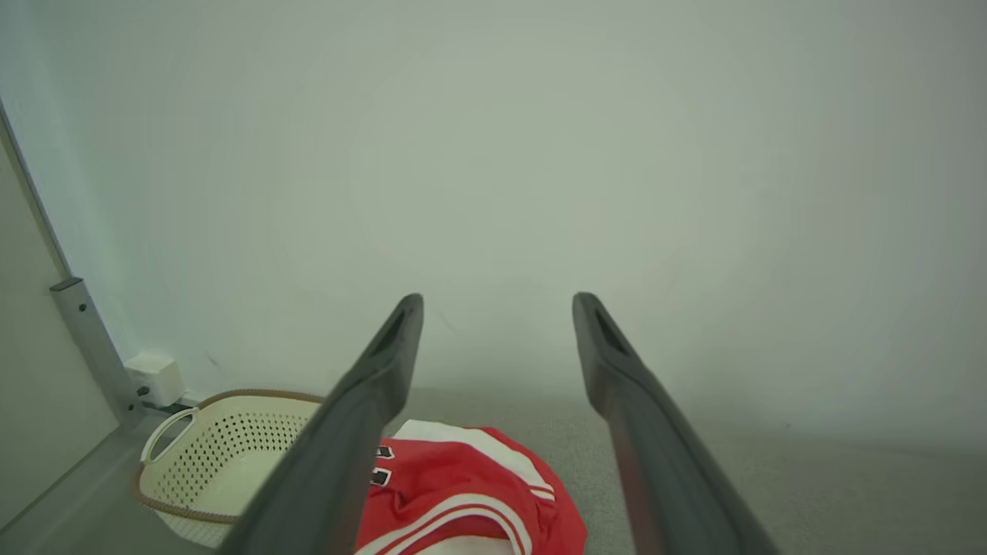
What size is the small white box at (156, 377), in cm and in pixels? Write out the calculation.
Real size ~ 10.1 cm
Opposite edges: (144, 352), (170, 404)
Apparent size = sqrt((170 - 144)**2 + (404 - 352)**2) = 58 px
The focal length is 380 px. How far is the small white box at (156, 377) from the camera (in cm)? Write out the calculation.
Distance = focal length * real size / apparent size = 380 * 10.1 / 58 = 66.2 cm
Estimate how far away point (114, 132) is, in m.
0.49
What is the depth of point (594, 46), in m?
0.39
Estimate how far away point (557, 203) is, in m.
0.44
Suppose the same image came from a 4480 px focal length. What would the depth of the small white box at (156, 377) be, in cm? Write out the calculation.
Distance = focal length * real size / apparent size = 4480 * 10.1 / 58 = 780.1 cm
